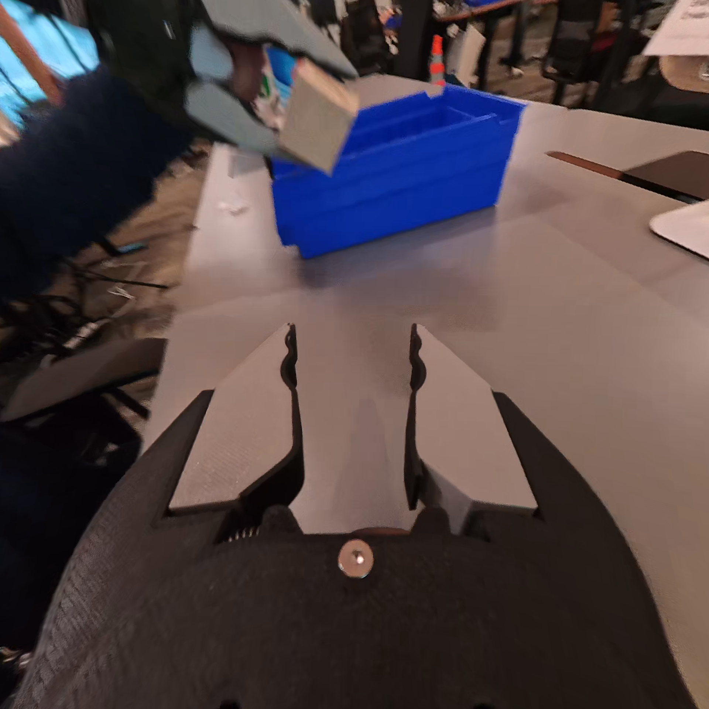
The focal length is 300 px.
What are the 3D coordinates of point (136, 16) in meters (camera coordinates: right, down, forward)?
(-0.132, -0.206, 0.181)

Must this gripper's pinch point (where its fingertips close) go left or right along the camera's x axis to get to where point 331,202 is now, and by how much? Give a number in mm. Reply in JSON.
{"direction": "left", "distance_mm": 26}

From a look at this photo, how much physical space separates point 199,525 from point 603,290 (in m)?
0.33

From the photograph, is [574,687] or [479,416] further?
[479,416]

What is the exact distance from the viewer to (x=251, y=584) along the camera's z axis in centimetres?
4.7

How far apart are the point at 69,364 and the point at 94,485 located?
23.4 centimetres

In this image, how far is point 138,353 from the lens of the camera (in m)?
0.44

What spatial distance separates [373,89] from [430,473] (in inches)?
58.88

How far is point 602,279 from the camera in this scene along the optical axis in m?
0.27

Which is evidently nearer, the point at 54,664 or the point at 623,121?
the point at 54,664

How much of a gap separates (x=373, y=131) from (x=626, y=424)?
0.50m

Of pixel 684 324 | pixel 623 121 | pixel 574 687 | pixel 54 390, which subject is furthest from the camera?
pixel 623 121

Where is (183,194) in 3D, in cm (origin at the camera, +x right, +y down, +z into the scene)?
(-190.7, -178.4, 331.5)

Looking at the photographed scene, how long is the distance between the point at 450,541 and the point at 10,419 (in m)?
0.61

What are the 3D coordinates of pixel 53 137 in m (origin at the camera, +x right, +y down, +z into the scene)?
(-0.274, -0.197, 0.271)

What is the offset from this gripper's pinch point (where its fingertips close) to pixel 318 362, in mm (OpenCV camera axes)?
(-33, 22, 117)

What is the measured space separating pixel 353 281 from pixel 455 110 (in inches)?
12.70

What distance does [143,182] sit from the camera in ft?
1.04

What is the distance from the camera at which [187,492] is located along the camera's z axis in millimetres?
64

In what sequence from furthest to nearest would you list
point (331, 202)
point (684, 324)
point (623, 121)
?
point (623, 121) > point (331, 202) > point (684, 324)

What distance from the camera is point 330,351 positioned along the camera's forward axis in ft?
0.91

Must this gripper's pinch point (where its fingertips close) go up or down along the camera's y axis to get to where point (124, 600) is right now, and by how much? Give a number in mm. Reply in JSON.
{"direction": "down", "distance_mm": 54}

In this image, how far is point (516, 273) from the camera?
0.969 feet

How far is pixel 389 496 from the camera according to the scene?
185 mm

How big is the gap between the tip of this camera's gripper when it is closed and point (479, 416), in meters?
0.08

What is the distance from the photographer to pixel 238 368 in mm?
101

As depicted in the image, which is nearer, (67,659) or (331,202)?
(67,659)
